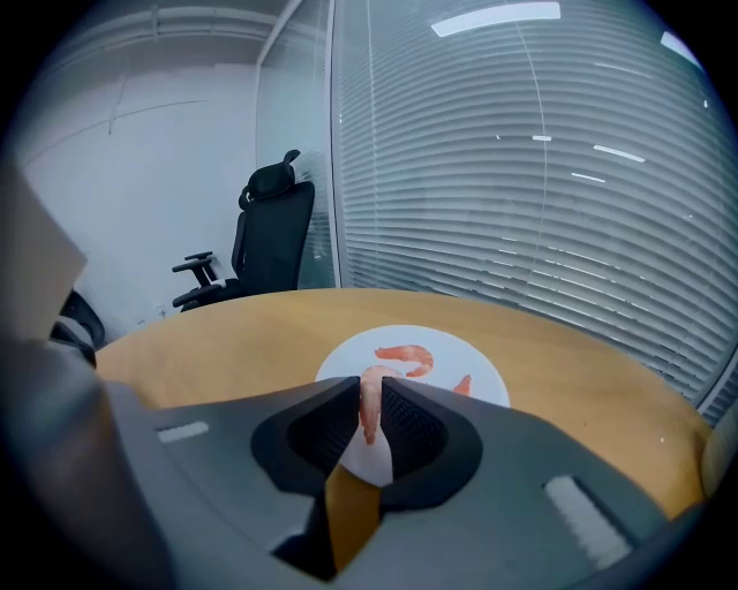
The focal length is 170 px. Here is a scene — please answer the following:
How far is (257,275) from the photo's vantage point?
71.1 centimetres

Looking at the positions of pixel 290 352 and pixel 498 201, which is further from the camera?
pixel 498 201

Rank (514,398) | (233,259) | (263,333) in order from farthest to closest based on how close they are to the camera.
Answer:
(233,259), (263,333), (514,398)

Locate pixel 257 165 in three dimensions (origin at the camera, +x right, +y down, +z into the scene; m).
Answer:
(-0.871, -0.973, 1.023)

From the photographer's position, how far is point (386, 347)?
168 mm

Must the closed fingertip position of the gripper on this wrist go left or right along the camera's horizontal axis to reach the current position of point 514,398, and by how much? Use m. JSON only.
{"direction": "right", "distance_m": 0.129}

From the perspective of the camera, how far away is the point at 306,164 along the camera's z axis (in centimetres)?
56.7

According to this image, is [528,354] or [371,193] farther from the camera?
[371,193]

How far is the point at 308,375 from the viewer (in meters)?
0.147

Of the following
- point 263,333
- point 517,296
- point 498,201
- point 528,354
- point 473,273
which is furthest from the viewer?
point 473,273

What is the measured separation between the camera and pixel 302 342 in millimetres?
189

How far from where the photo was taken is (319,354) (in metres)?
0.172

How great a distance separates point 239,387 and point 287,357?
0.184 ft

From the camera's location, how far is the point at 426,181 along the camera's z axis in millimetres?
322

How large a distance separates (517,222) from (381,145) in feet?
1.163

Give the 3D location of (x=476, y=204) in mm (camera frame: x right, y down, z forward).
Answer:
(193, -159, 270)

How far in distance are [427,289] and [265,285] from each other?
0.651 m

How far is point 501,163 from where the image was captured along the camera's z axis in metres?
0.212

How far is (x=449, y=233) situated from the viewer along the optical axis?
329mm

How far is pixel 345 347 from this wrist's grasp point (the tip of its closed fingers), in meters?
0.063

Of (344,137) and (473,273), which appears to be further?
(344,137)

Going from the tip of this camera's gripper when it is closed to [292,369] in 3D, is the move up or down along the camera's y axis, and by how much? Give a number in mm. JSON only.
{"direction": "down", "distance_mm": 22}

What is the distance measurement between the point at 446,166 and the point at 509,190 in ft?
0.414

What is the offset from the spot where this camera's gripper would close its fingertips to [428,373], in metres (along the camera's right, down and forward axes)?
(0.056, 0.017, 0.030)

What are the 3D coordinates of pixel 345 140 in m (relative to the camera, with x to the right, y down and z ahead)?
(-0.078, -0.457, 0.424)

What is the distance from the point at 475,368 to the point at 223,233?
179.4 cm

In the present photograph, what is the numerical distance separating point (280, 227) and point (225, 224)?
110.0 centimetres
